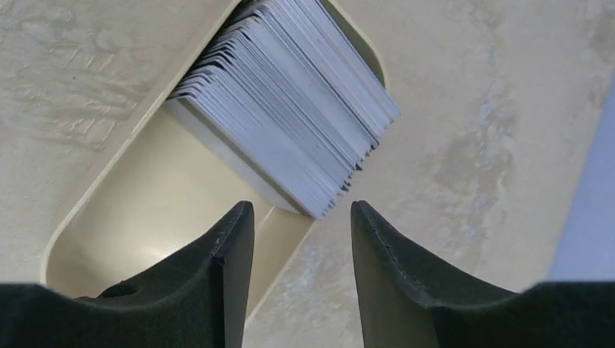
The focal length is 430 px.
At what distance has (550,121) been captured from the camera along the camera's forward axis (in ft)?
1.201

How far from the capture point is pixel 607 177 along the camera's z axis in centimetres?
41.0

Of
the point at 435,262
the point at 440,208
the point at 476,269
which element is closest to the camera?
the point at 435,262

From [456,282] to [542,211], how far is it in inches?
14.34

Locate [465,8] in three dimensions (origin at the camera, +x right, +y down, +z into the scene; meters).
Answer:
(0.111, -0.117, 0.295)

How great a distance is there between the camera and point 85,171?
0.205 metres

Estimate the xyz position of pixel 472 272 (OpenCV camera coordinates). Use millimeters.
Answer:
(140, 83, 361)

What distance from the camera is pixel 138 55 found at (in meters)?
0.205

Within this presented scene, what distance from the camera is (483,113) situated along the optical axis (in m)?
0.325

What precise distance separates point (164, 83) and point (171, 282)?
150 millimetres

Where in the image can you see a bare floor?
(30, 149)

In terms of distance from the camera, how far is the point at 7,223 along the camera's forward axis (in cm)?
19.5

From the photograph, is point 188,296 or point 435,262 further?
point 435,262

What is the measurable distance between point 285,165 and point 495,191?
22.7 centimetres

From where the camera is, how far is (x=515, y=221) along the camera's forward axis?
1.221ft

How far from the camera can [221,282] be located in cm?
9.1

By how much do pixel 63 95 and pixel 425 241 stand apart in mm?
258

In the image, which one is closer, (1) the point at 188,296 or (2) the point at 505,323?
(2) the point at 505,323
